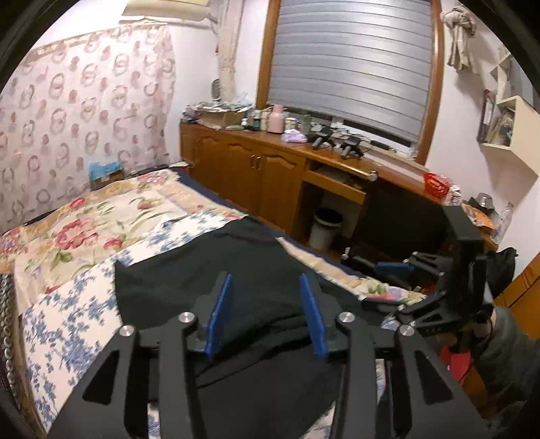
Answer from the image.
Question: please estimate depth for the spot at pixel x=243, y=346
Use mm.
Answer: 224mm

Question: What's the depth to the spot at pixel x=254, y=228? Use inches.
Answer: 15.8in

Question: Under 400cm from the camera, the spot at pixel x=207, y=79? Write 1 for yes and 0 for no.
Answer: 1

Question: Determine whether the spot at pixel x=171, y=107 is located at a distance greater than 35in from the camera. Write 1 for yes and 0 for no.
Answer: 1

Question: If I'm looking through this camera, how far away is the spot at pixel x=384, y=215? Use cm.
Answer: 74.4cm

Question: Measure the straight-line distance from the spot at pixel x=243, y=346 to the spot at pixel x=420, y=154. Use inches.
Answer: 58.9in

